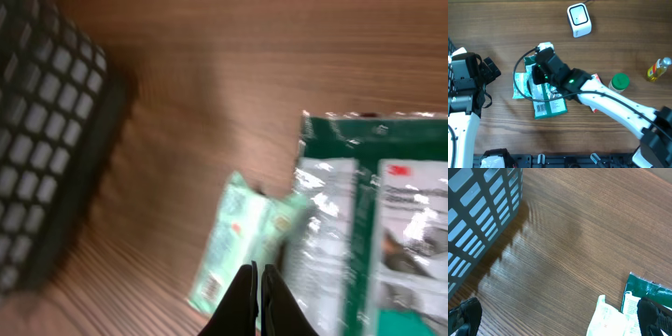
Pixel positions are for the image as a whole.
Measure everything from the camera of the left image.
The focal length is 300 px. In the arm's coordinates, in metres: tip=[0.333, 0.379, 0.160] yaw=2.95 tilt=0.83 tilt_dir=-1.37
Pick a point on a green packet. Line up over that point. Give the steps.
Green packet: at (411, 232)
Going straight down, the gripper lands at: (338, 272)
Error right in the image ≈ 0.056 m
Error up in the image ≈ 0.028 m
Image right, in the arm's axes = (cos(yaw), sin(yaw)) = (cos(2.95), sin(2.95)) = (-0.982, 0.190)
Image up, in the arm's axes = (-sin(yaw), cos(yaw)) = (-0.190, -0.982)
Move = error right × image right + error up × image up = 0.056 × (-0.982, 0.190) + 0.028 × (-0.190, -0.982) = (-0.060, -0.017) m
Target = tip + move = (0.333, 0.379) + (-0.060, -0.017) = (0.273, 0.362) m
Distance to move = √((-0.060)² + (-0.017)²) = 0.062 m
Already lined up (within 0.02 m)? 0.062 ≥ 0.02, so no
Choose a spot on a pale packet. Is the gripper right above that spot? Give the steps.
Pale packet: at (242, 244)
Going straight down, the gripper lands at: (338, 272)
Error right in the image ≈ -0.071 m
Error up in the image ≈ 0.022 m
Image right, in the arm's axes = (cos(yaw), sin(yaw)) = (cos(2.95), sin(2.95)) = (-0.982, 0.190)
Image up, in the arm's axes = (-sin(yaw), cos(yaw)) = (-0.190, -0.982)
Move = error right × image right + error up × image up = -0.071 × (-0.982, 0.190) + 0.022 × (-0.190, -0.982) = (0.066, -0.035) m
Target = tip + move = (0.333, 0.379) + (0.066, -0.035) = (0.399, 0.344) m
Distance to move = √(0.066² + (-0.035)²) = 0.075 m
Lined up (within 0.02 m)? 0.075 ≥ 0.02, so no
